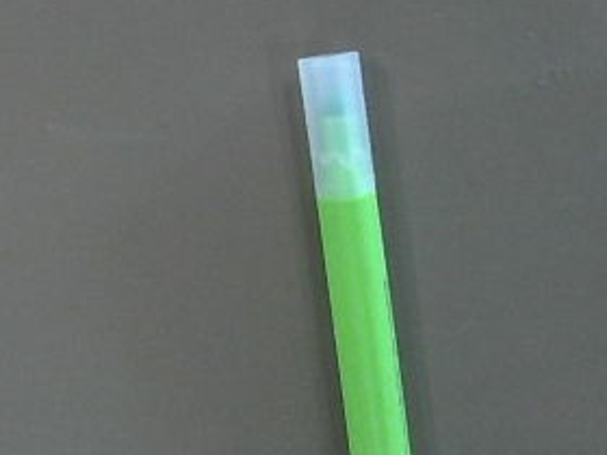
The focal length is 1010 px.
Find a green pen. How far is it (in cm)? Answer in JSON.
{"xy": [334, 94], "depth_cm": 25.8}
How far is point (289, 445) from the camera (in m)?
0.272
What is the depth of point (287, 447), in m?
0.272
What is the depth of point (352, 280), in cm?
26.2
